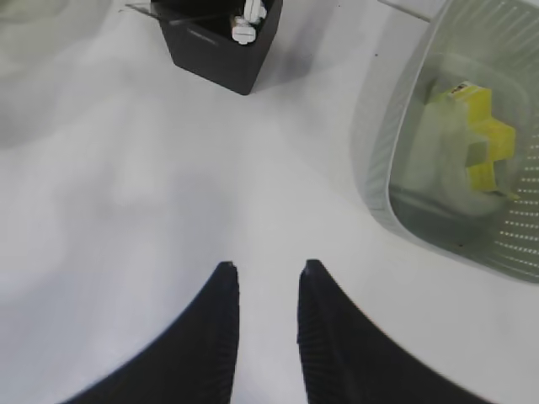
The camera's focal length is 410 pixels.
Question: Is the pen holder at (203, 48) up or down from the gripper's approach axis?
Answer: Up.

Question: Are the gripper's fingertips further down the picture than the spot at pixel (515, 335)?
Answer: No.

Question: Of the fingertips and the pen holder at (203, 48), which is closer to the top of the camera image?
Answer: The pen holder at (203, 48).

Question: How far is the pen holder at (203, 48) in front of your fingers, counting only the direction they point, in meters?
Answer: Approx. 0.22 m.

